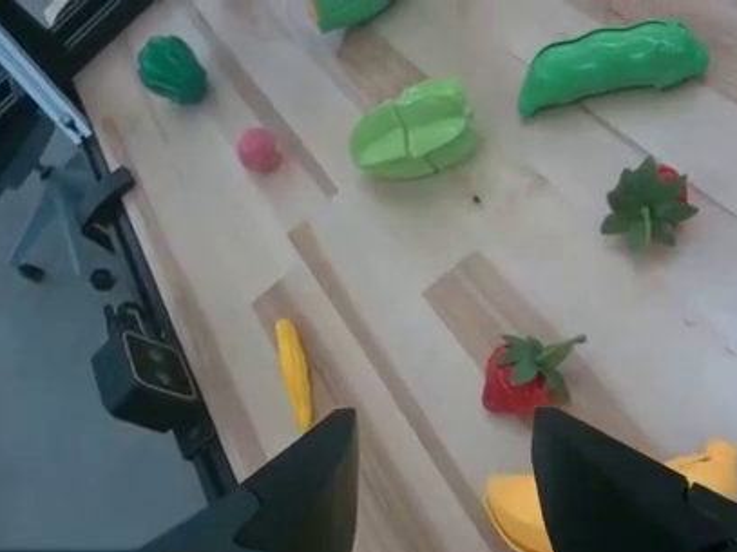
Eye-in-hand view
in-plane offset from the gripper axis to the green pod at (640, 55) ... right: 11 cm, up: 8 cm
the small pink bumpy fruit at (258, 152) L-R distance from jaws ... left: 10 cm
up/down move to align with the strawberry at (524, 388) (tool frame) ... down: 5 cm
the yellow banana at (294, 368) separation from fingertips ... 22 cm
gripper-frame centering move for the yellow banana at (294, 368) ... left: 6 cm, down: 8 cm
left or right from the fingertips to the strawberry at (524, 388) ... right
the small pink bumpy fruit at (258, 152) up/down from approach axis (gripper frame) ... up: 3 cm
